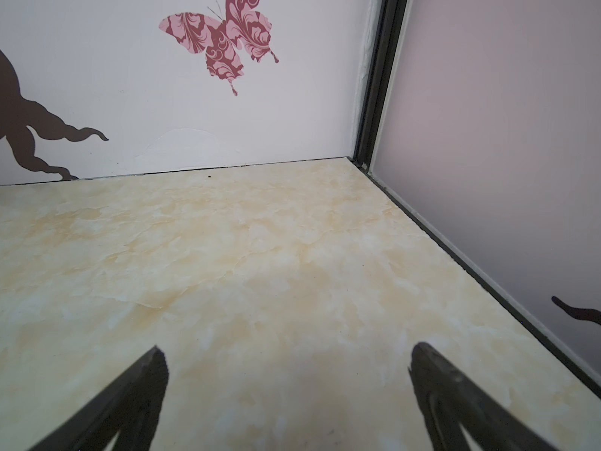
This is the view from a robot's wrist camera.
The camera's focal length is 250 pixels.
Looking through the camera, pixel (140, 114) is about 41 centimeters away.
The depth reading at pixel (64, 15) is 32 centimeters.
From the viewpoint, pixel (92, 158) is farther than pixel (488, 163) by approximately 10 centimeters.
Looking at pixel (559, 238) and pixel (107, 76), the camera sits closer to pixel (559, 238).
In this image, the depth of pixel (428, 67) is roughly 38 centimeters.
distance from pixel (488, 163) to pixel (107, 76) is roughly 56 centimeters
